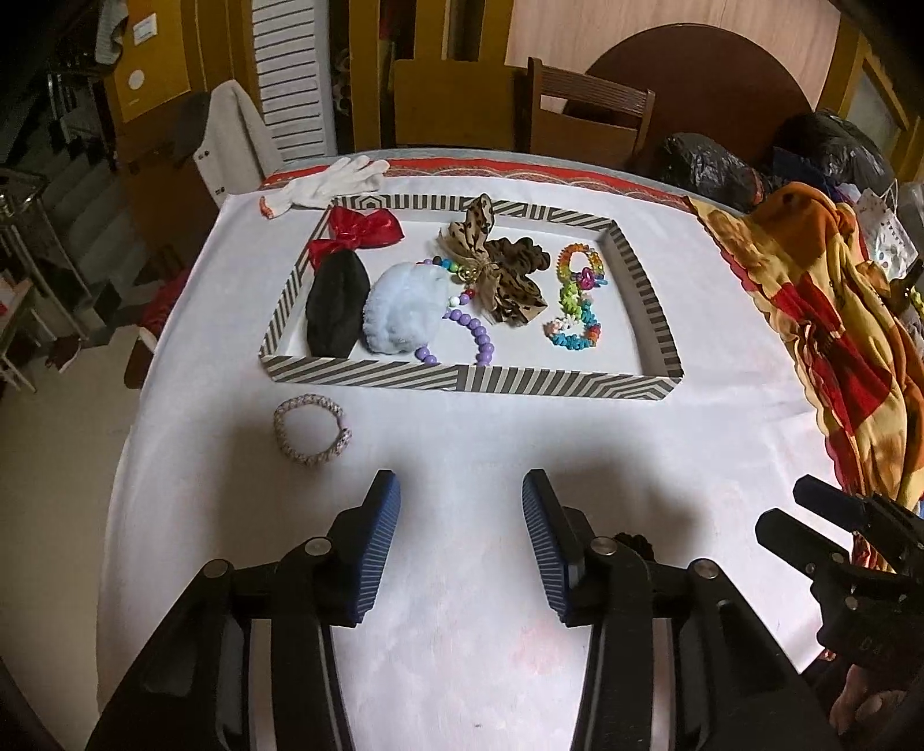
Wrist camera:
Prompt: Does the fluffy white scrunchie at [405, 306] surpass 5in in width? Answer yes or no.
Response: No

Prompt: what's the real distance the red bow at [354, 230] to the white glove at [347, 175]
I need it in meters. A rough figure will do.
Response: 0.18

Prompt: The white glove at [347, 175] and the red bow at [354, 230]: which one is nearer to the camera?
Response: red bow

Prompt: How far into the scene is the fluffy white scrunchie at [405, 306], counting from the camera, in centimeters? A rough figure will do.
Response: 25

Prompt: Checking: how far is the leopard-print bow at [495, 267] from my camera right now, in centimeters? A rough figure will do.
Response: 31

